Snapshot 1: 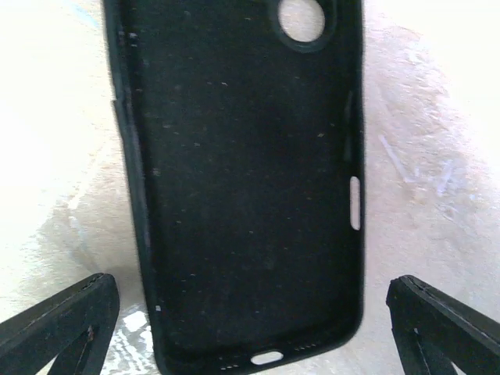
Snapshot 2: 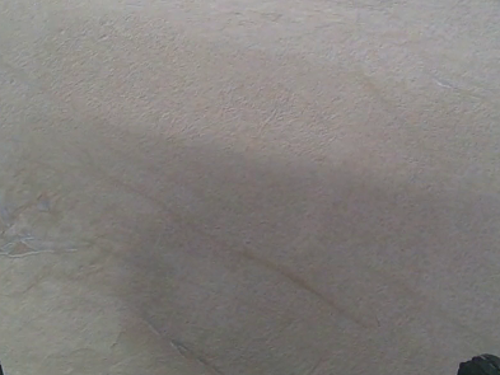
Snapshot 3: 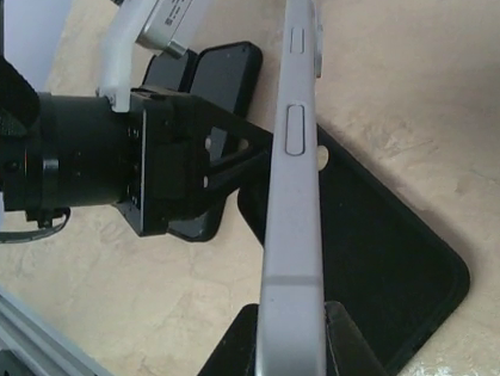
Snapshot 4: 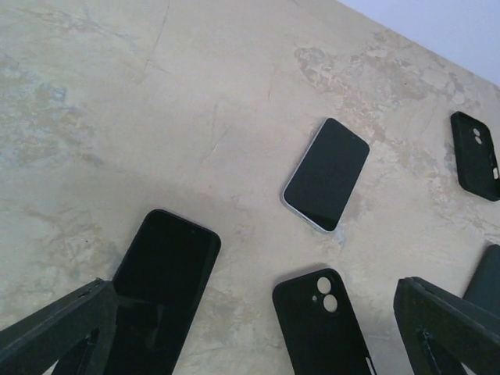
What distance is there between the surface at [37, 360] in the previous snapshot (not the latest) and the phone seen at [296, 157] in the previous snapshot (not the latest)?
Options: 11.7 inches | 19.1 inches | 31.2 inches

19.1 inches

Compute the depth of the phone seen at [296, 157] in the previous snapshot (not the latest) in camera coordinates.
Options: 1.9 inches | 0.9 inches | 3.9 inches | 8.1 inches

3.9 inches

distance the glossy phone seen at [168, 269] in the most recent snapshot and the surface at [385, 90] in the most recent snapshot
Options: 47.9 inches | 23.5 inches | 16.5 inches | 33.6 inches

16.5 inches

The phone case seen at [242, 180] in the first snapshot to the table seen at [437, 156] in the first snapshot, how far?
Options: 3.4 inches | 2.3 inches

3.4 inches

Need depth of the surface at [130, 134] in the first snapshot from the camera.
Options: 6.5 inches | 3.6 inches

3.6 inches

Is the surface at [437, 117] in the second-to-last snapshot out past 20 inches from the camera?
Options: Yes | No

No

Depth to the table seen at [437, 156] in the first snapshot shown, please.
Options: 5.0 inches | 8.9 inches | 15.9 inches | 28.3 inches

5.0 inches

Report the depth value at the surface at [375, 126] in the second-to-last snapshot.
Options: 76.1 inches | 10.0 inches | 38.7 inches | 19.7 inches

10.0 inches

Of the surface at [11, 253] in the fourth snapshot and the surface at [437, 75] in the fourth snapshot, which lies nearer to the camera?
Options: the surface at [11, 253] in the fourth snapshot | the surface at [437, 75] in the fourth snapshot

the surface at [11, 253] in the fourth snapshot

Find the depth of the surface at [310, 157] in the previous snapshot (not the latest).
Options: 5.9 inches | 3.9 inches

3.9 inches

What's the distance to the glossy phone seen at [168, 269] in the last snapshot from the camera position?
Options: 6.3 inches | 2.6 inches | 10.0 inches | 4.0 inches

10.0 inches

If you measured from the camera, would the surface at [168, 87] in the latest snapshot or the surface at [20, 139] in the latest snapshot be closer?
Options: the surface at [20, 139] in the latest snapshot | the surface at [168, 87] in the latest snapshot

the surface at [20, 139] in the latest snapshot

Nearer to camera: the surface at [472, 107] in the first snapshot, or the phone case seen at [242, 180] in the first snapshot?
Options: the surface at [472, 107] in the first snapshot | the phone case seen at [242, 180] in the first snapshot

the phone case seen at [242, 180] in the first snapshot

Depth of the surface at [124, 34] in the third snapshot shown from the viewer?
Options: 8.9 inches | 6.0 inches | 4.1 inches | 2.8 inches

8.9 inches

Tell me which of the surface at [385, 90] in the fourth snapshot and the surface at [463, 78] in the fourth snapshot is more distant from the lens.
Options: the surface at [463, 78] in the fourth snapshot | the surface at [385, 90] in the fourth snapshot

the surface at [463, 78] in the fourth snapshot

